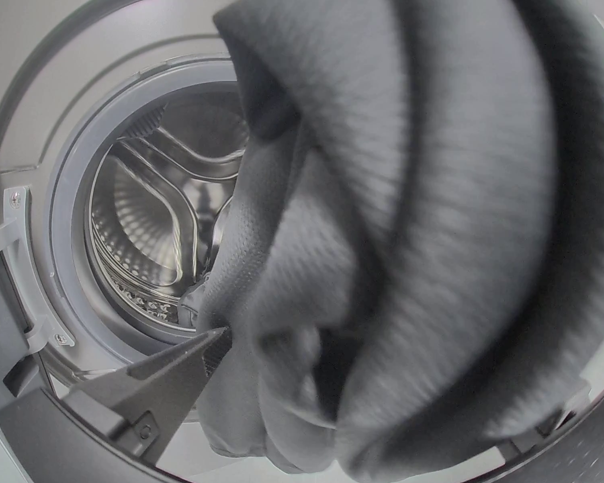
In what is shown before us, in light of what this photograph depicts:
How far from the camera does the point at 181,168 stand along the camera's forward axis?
0.352m

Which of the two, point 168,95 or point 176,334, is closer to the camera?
point 168,95

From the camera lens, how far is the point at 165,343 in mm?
212

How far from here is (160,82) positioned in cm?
9.6

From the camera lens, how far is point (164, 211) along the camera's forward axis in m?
0.370

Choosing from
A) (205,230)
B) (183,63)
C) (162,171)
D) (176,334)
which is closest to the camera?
(183,63)

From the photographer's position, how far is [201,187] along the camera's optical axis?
382 mm

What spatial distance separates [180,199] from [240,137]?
17.7 centimetres

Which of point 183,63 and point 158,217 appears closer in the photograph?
point 183,63

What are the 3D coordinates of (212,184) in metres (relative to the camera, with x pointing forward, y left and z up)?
(0.391, 0.180, 0.110)

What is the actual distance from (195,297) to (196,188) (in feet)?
0.668

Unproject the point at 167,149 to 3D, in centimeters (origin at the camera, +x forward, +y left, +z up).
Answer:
(33.2, 25.4, 16.5)

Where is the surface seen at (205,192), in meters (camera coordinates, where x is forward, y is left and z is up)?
(0.390, 0.192, 0.094)

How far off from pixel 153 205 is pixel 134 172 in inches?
2.92

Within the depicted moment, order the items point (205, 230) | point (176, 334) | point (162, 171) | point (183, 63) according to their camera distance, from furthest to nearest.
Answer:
point (205, 230) → point (162, 171) → point (176, 334) → point (183, 63)

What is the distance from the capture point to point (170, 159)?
339 mm

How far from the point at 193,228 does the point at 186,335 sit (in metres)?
0.222

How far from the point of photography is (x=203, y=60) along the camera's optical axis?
104 mm

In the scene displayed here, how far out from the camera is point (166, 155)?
1.095 feet

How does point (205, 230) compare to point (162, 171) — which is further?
point (205, 230)

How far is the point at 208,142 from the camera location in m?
0.369

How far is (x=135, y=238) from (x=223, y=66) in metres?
0.386

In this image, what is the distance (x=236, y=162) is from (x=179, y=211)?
151mm
